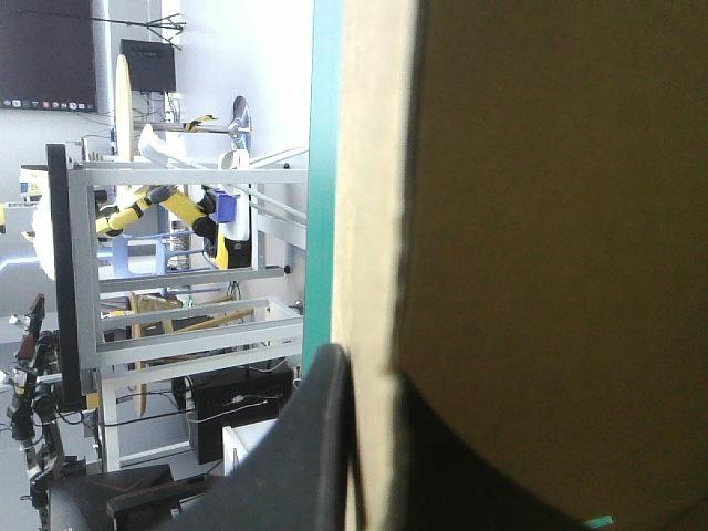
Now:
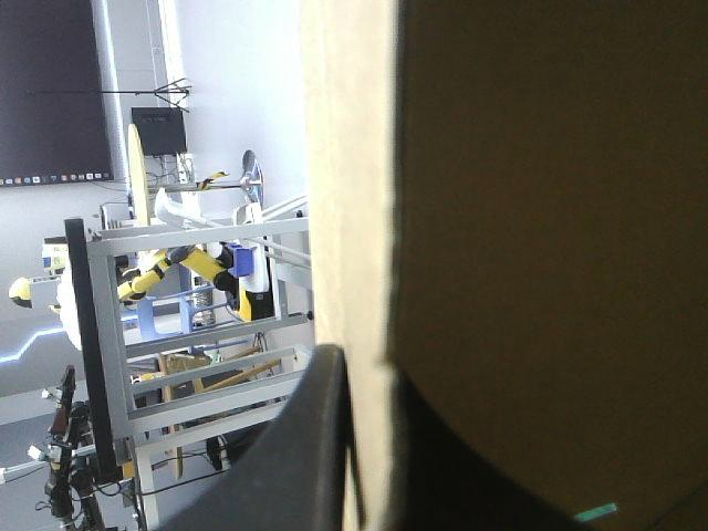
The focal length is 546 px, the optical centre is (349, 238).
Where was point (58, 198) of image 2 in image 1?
[38, 125]
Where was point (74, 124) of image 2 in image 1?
[60, 49]
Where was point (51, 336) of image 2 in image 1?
[23, 264]
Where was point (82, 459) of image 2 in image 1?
[47, 386]
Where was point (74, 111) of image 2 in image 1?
[61, 35]
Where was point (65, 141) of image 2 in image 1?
[50, 65]
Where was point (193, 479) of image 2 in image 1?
[156, 416]
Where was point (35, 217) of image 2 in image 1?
[13, 141]
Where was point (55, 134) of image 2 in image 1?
[40, 57]
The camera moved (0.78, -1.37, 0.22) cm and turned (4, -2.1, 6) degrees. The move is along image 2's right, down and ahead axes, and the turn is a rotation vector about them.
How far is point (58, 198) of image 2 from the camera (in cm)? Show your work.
In image 1: (38, 125)
Lens distortion: small
With the camera's turn undone = (38, 125) rotated by (-4, 2.1, -6) degrees = (59, 197)
Shift in x = 59 - 58 = 1 px, too small to triangulate
Depth by eye ~ 398.9 cm
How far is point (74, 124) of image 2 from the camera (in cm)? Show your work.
In image 1: (60, 49)
Lens distortion: small
With the camera's turn undone = (60, 49) rotated by (-4, 2.1, -6) degrees = (75, 123)
Shift in x = 75 - 74 = 1 px, too small to triangulate
Depth by eye ~ 398.0 cm
